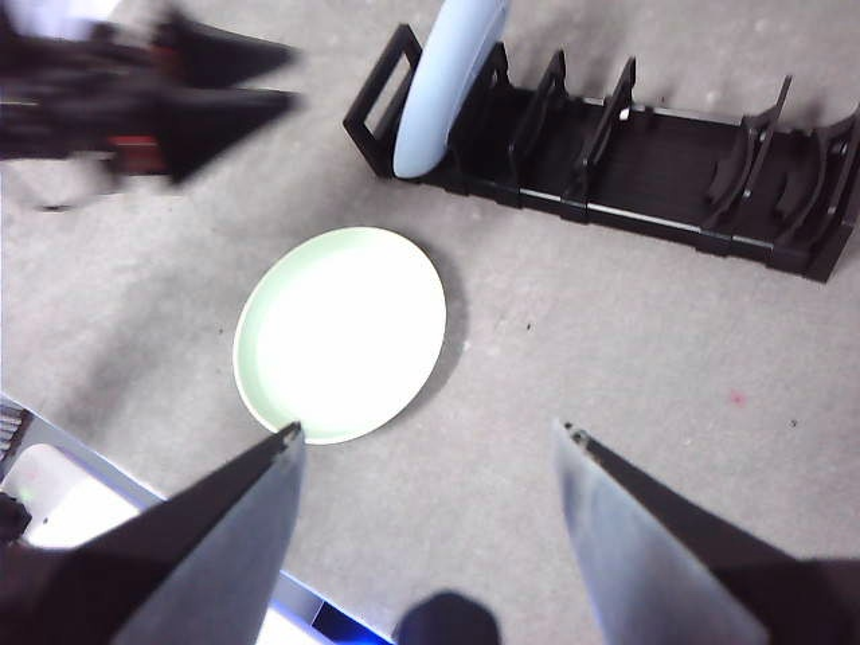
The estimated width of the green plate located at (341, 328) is 199 mm.
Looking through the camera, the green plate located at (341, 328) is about 548 mm away.
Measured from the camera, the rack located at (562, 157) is 533 mm away.
